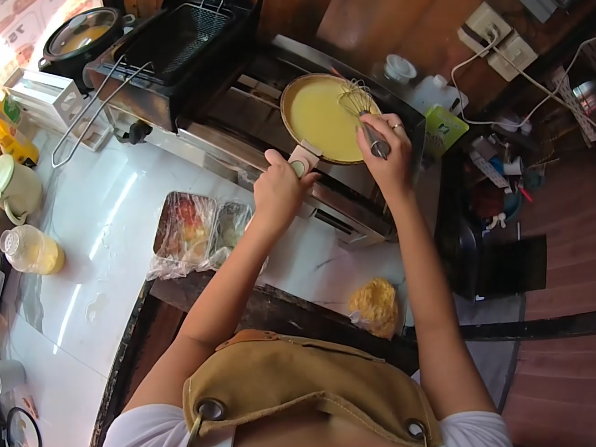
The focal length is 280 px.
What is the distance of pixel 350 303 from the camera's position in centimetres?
56.6

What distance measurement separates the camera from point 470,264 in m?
1.284

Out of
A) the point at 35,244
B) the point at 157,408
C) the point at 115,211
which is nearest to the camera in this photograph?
the point at 157,408

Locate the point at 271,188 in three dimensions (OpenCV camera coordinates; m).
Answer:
(-0.036, -0.047, 0.380)

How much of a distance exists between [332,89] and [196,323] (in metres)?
0.494

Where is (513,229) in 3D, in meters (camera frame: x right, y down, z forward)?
(1.089, 0.010, 1.105)

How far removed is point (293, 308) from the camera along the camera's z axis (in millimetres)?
551

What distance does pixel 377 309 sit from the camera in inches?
21.42

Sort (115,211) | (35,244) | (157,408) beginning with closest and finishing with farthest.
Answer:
(157,408) < (35,244) < (115,211)

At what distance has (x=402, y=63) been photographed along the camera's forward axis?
556 mm

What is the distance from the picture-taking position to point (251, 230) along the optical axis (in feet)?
1.181

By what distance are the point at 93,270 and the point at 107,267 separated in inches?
1.57

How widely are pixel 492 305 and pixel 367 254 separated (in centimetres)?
95.6

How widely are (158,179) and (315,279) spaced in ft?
1.312

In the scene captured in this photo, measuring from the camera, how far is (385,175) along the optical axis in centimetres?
36.6

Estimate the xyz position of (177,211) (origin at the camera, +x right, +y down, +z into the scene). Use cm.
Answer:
(-23.0, -2.5, 50.7)

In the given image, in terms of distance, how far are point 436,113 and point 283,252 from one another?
1.630ft

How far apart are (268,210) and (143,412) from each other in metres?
0.278

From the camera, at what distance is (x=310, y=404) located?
209mm

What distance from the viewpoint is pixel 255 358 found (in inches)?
8.98

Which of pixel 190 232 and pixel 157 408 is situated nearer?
pixel 157 408

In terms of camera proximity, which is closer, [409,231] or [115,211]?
[409,231]

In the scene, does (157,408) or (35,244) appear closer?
(157,408)
